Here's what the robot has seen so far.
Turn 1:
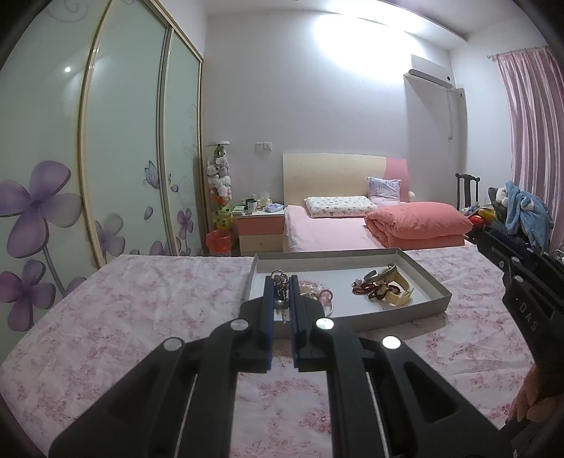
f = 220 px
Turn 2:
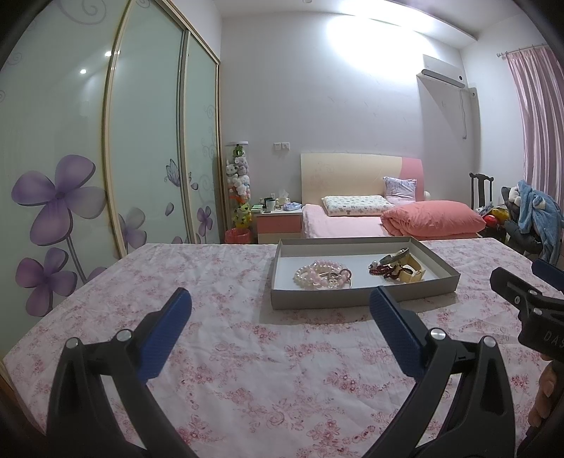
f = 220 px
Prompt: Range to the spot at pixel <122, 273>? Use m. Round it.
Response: 0.4

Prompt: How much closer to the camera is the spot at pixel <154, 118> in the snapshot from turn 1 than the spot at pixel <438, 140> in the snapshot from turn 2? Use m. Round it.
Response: 0.9

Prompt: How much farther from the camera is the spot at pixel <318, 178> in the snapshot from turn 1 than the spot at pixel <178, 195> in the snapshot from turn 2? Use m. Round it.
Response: 0.8

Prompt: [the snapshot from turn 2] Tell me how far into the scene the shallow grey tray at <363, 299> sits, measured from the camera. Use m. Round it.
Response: 0.3

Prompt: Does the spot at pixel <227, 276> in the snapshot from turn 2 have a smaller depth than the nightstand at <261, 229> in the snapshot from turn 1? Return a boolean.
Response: true

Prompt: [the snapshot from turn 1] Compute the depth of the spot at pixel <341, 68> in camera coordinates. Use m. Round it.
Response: 1.9

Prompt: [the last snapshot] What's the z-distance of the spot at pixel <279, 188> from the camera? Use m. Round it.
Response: 2.4

